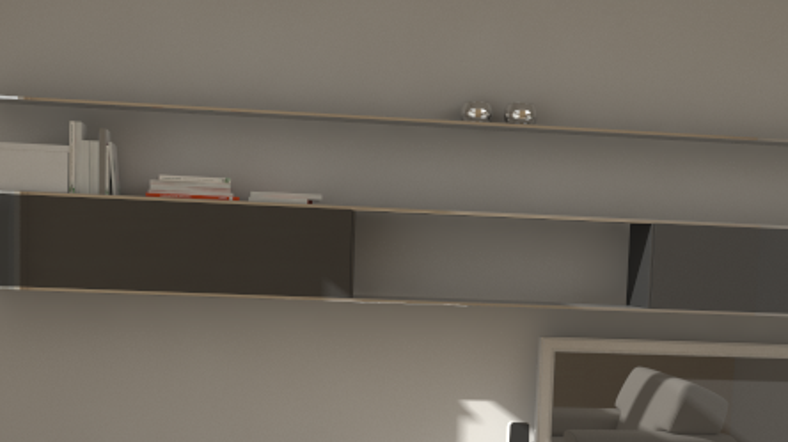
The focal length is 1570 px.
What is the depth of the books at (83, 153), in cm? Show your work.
Edge pixels: (81, 121), (81, 193)
Real size ≈ 23.6 cm
Size in pixels = 193 - 121 = 72 px
Distance = focal length × real size / size in pixels = 1570 × 23.6 / 72 = 514.6 cm
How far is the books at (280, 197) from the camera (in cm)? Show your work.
Edge pixels: (248, 196), (321, 200)
Real size ≈ 24.3 cm
Size in pixels = √((321 - 248)² + (200 - 196)²) = 73 px
Distance = focal length × real size / size in pixels = 1570 × 24.3 / 73 = 522.6 cm
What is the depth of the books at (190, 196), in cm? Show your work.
Edge pixels: (146, 194), (235, 196)
Real size ≈ 29.2 cm
Size in pixels = √((235 - 146)² + (196 - 194)²) = 89 px
Distance = focal length × real size / size in pixels = 1570 × 29.2 / 89 = 515.1 cm
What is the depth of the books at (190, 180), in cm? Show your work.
Edge pixels: (156, 177), (229, 182)
Real size ≈ 24.1 cm
Size in pixels = √((229 - 156)² + (182 - 177)²) = 73 px
Distance = focal length × real size / size in pixels = 1570 × 24.1 / 73 = 518.3 cm
